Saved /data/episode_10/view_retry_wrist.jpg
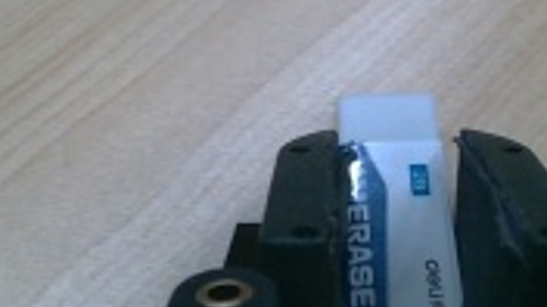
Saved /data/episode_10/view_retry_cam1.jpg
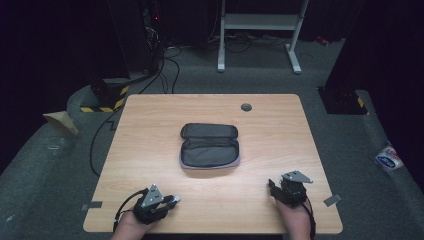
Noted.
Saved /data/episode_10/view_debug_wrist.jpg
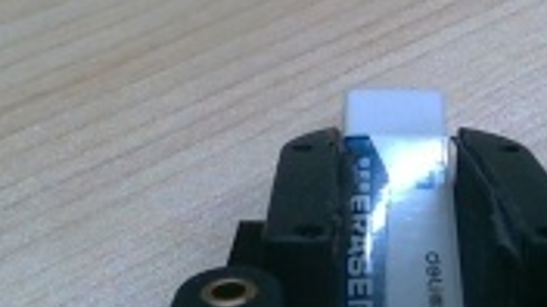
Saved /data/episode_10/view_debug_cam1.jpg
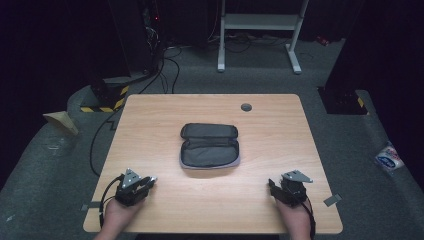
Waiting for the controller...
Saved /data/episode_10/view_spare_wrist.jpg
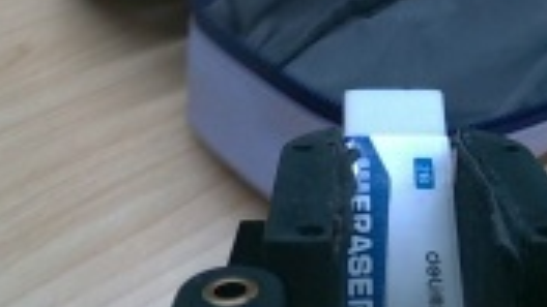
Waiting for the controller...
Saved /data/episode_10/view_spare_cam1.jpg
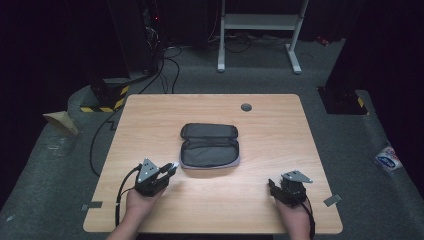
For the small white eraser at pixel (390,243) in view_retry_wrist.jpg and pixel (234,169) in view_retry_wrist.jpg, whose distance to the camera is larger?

pixel (234,169) in view_retry_wrist.jpg

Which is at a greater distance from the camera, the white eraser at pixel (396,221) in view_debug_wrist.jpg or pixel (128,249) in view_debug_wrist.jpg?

pixel (128,249) in view_debug_wrist.jpg

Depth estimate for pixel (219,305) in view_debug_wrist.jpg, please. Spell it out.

seven centimetres

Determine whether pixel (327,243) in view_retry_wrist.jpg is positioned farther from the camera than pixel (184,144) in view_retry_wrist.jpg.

no

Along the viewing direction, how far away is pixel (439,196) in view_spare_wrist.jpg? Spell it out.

ten centimetres

